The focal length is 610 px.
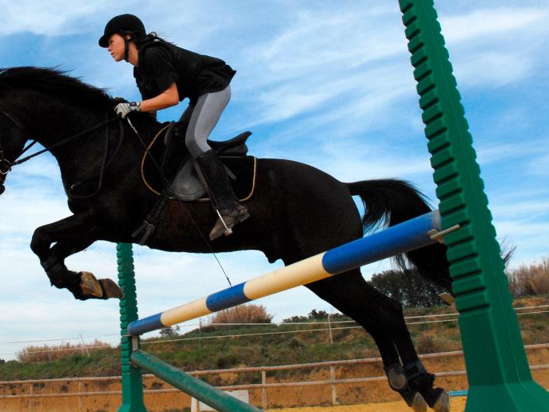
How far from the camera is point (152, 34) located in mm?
3259

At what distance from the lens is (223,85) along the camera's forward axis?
330cm

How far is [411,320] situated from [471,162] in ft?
54.1

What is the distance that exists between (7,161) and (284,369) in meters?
10.6

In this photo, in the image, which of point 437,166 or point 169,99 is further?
point 169,99

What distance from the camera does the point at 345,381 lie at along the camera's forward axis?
11.4 meters

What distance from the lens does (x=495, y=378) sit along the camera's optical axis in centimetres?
129

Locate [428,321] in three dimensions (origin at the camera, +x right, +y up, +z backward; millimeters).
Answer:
(4188, -3138, -17023)

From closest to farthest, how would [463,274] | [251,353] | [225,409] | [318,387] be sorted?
[463,274] → [225,409] → [318,387] → [251,353]

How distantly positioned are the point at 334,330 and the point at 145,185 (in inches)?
585

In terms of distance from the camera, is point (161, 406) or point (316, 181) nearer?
point (316, 181)

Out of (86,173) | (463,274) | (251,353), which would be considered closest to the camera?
(463,274)

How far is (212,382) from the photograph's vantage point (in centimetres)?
1464

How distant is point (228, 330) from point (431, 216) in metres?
18.5

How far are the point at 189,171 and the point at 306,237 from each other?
27.0 inches

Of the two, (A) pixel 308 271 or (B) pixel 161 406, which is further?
(B) pixel 161 406

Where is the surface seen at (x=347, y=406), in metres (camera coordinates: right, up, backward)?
(0.96, -2.68, -8.26)

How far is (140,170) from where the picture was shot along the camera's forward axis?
3164 mm

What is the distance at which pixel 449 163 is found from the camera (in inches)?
54.8

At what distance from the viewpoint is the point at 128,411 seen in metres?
3.76

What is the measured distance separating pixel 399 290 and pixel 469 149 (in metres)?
17.9

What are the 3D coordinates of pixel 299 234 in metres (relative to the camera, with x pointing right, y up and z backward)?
(0.13, -0.14, -3.16)

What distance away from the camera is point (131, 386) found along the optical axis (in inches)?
152
